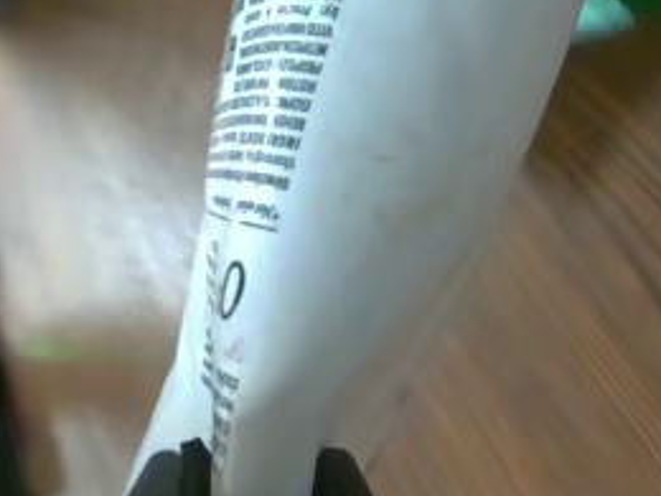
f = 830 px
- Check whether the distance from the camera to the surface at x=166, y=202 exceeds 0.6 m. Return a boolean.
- False
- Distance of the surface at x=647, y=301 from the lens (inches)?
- 10.5 in.
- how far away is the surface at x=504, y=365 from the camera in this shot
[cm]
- 29.2 cm.
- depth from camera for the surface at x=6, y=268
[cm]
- 50.3 cm.
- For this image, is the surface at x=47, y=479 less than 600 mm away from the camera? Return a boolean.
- True
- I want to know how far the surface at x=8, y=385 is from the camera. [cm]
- 48.1 cm.
